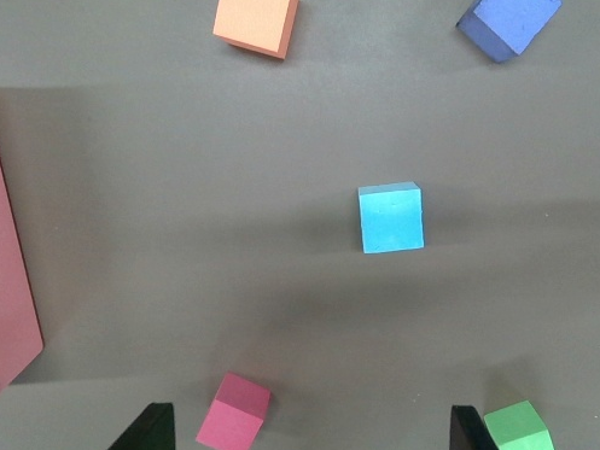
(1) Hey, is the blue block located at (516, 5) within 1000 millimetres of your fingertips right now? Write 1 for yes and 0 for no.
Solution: 1
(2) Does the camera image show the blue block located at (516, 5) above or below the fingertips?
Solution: above
